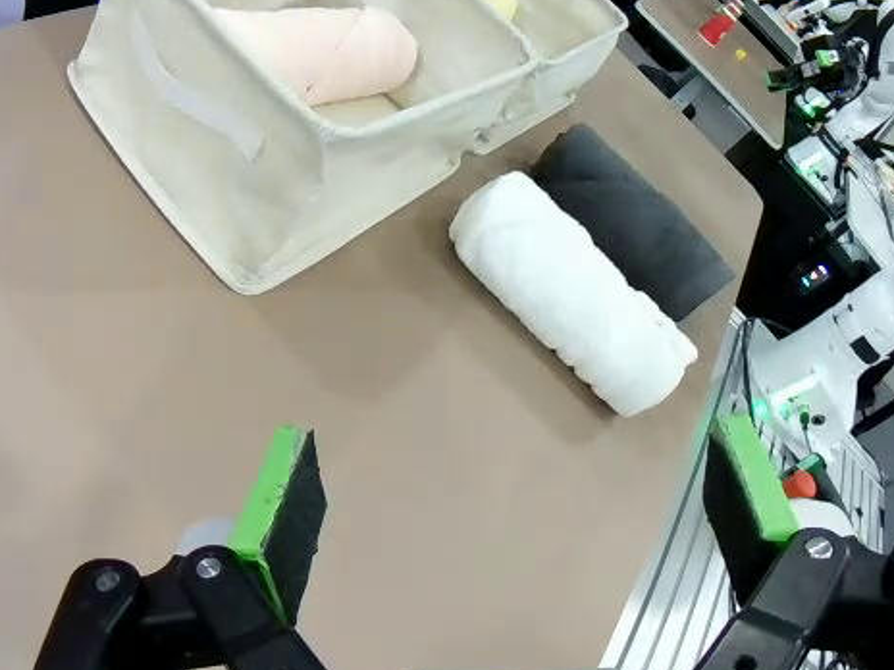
How about the white towel located at <528, 253>, does it exceed 17 centimetres across? True or false?
Answer:
False
What's the 3D distance the white towel located at <528, 253> to the dark grey towel located at <644, 233>? (Unit: cm) Roughly is fine. Just the number.
Answer:
18
Give me the longest visible dimension of the white towel located at <528, 253>. (Unit: cm) Roughly is fine. Just the number.
Answer:
21
For this image, determine the depth of the dark grey towel located at <644, 233>. (Unit: cm) Roughly is fine. Just the number.
Answer:
64
